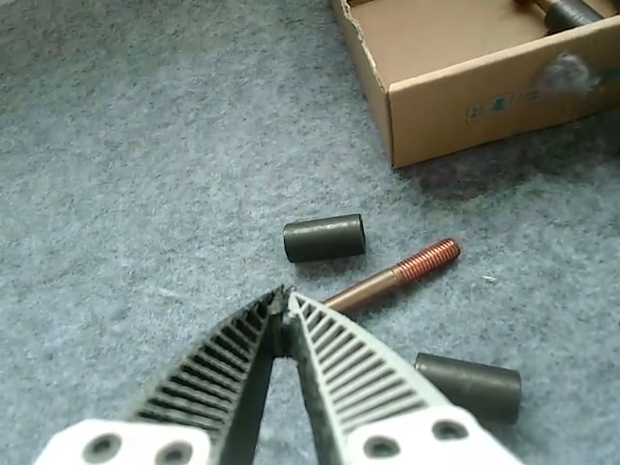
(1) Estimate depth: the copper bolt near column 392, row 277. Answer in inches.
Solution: 7.0
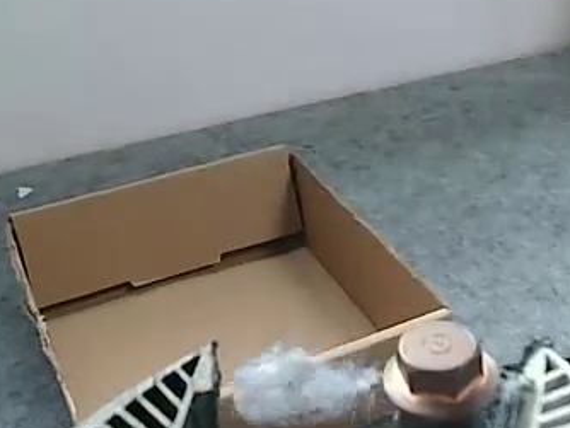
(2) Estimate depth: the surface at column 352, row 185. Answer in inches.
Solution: 19.2
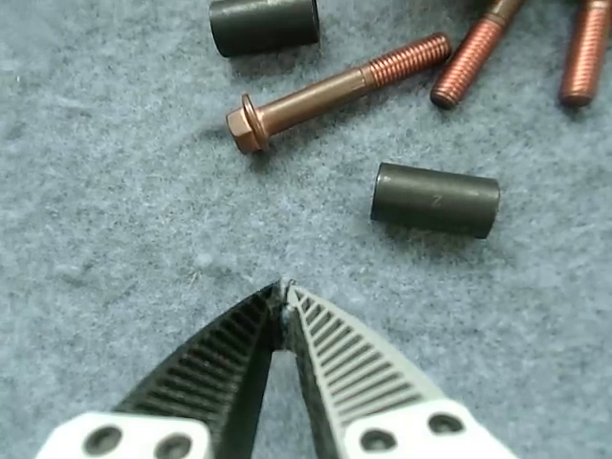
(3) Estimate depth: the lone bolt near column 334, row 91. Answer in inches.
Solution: 5.4
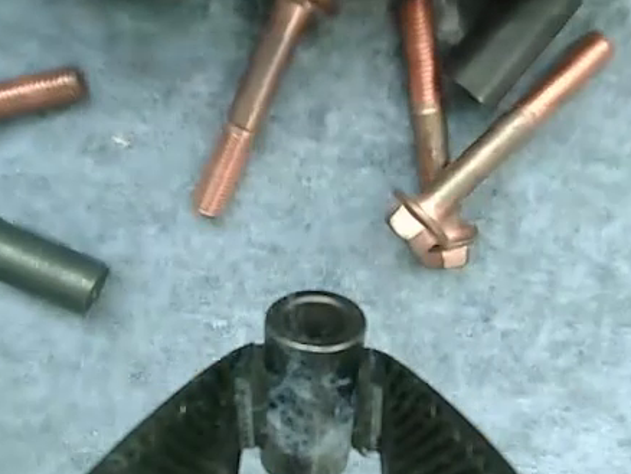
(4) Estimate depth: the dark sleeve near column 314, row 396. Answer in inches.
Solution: 4.3
